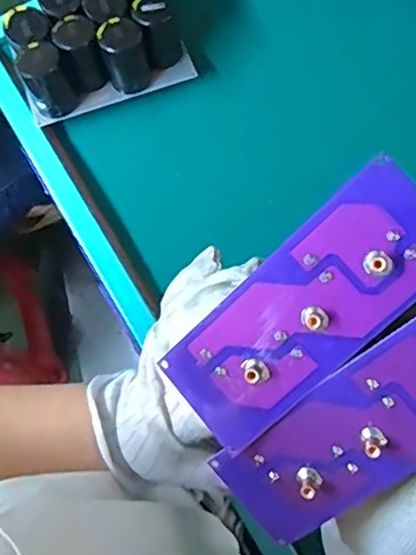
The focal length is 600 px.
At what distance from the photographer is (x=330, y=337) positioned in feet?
0.83

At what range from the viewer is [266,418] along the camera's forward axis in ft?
0.87

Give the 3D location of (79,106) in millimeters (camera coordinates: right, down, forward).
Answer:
(-105, -141, 490)

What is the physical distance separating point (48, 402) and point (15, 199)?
56.4 cm

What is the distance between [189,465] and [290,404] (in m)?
0.09

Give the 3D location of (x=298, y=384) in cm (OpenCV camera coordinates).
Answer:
(3.9, 4.6, 26.0)

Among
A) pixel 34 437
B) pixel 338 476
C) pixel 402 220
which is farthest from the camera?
pixel 34 437

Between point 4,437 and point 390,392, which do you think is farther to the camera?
point 4,437

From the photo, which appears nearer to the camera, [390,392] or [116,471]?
[390,392]

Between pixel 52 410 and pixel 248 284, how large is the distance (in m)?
0.16

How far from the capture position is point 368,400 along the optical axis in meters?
0.25

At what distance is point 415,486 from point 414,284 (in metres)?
0.10

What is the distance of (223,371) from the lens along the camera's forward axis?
27.0cm

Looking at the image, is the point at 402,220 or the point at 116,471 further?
the point at 116,471

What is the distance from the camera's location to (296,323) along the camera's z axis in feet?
0.85

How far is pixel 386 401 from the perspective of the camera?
0.824 ft

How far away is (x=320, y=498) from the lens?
0.900 ft

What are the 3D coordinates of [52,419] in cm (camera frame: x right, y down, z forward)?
(-8.9, 8.1, 35.8)

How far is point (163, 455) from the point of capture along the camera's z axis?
1.044 feet

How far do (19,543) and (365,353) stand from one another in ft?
0.49

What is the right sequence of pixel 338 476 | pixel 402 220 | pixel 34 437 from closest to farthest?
pixel 402 220
pixel 338 476
pixel 34 437

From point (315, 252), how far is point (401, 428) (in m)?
0.08

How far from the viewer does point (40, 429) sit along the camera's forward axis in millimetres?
355
